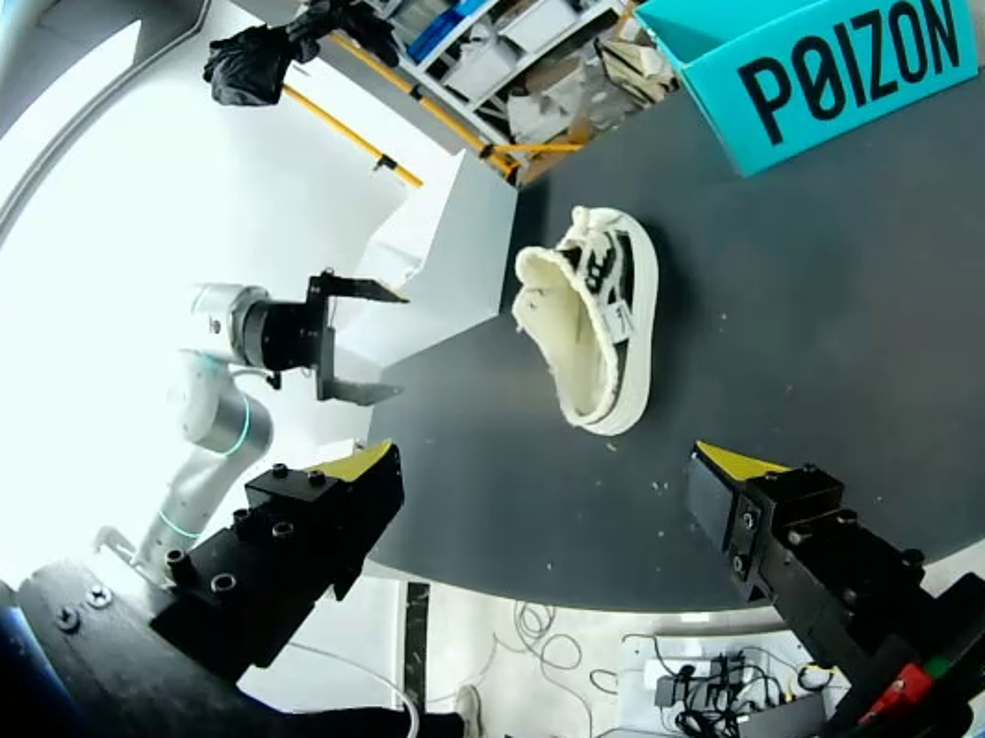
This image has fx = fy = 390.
1. What does the shoe near (601,327) measure across? No need to be exact.
131mm.
2. Length of the straight line joining the teal box near (802,39) and the shoe near (601,327)? No need to be exact.
336mm.
3. Report the depth value at the shoe near (601,327). No need to be exact.
329mm.
